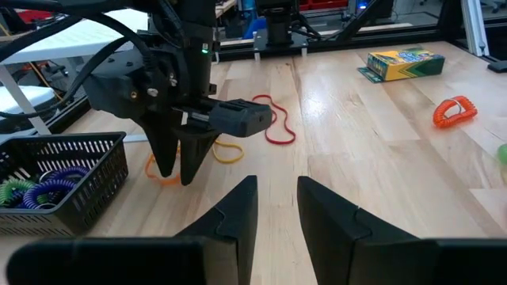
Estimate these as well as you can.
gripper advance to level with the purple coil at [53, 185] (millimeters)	131
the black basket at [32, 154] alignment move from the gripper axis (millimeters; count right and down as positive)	-280, 61
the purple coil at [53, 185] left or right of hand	left
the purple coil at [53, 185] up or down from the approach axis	down
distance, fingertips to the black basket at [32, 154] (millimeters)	342
